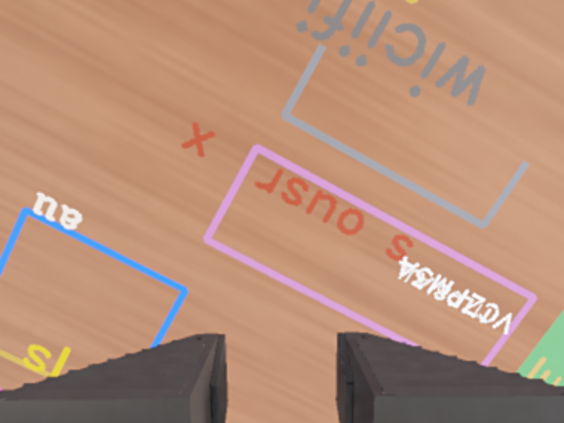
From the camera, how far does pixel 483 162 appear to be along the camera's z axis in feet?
0.74

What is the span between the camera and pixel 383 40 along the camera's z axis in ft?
0.70

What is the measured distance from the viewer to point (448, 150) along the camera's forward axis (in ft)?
0.73

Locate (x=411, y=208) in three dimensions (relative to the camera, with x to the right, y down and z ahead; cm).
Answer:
(4.0, -0.1, 22.9)

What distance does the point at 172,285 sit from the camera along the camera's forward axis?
0.24m

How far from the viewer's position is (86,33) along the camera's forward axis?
21.4 cm

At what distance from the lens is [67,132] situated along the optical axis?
222 mm

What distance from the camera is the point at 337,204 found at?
0.23 m

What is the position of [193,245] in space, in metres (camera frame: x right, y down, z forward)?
(-0.028, 0.011, 0.232)

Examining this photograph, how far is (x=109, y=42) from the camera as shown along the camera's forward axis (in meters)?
0.21

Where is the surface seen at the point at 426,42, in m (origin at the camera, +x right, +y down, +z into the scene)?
(0.041, -0.048, 0.215)

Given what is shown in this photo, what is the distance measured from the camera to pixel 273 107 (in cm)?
22.0
